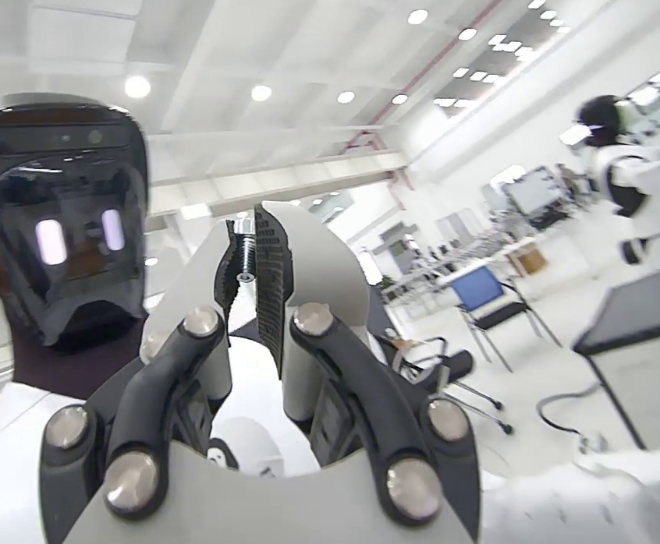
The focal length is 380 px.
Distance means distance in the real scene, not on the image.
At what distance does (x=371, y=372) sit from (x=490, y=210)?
6652mm

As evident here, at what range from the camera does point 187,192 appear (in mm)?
5108

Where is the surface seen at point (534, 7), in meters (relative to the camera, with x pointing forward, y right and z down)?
(5.518, 3.149, -4.016)

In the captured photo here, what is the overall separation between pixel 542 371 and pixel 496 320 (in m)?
0.44

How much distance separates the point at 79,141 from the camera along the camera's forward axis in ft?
0.88

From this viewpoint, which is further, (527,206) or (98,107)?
(527,206)

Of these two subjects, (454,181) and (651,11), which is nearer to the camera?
(651,11)

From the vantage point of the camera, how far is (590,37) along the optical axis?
5040mm

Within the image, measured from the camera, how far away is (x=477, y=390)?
3106 mm

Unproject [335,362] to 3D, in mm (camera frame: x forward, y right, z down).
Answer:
(81, 0, 19)

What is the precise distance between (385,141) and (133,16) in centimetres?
544.6

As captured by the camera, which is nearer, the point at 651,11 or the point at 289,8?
the point at 289,8

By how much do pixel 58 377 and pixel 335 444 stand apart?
303mm

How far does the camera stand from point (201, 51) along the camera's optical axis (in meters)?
3.58

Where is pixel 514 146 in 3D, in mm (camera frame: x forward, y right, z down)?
(6090, 2904, -1990)

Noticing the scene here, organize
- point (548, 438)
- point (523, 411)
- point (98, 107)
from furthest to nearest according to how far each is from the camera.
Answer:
point (523, 411) → point (548, 438) → point (98, 107)

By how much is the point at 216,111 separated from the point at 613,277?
4683 millimetres

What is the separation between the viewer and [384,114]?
23.300 feet

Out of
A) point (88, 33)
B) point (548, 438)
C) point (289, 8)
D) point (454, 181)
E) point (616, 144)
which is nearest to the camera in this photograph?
point (616, 144)

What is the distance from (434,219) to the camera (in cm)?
705.2

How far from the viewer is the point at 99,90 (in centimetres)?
342.6

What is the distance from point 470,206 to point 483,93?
1981 mm

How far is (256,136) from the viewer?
17.647 ft
